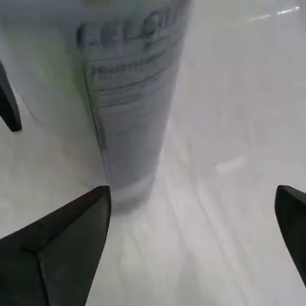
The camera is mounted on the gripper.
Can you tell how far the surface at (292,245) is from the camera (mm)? about 91 mm
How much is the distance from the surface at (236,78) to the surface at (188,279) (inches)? about 6.8 in
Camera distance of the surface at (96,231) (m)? about 0.088 m
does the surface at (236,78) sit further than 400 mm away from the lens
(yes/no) no
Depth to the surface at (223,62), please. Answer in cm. about 25.3 cm
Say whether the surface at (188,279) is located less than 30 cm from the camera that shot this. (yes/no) yes
